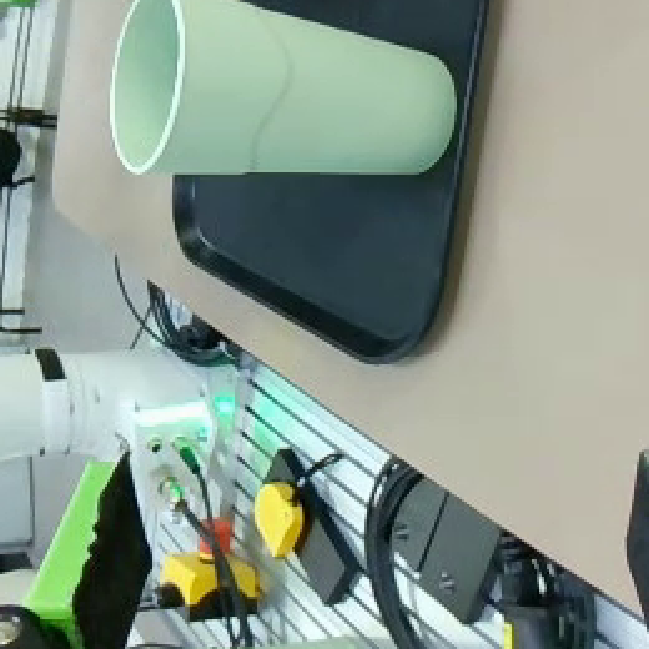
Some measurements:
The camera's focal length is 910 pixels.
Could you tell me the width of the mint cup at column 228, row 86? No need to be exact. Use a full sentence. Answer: The mint cup at column 228, row 86 is roughly 7 cm across.
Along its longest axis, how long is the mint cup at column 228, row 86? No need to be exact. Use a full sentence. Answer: The actual length of the mint cup at column 228, row 86 is close to 17 cm.
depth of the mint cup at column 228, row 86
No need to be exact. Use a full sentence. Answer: The picture puts the mint cup at column 228, row 86 at a depth of 38 cm.
